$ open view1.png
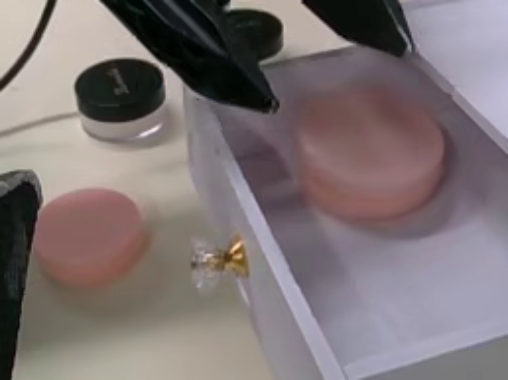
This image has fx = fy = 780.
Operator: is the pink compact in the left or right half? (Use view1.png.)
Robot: right
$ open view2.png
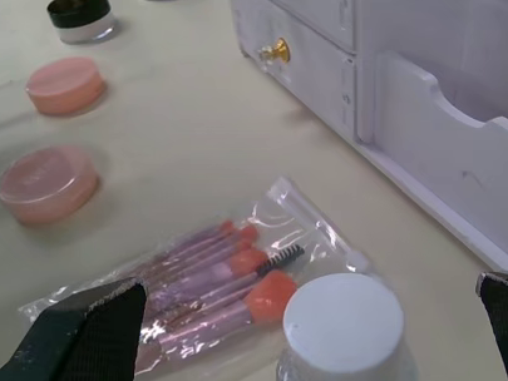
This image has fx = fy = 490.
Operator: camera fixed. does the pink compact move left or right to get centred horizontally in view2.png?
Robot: right
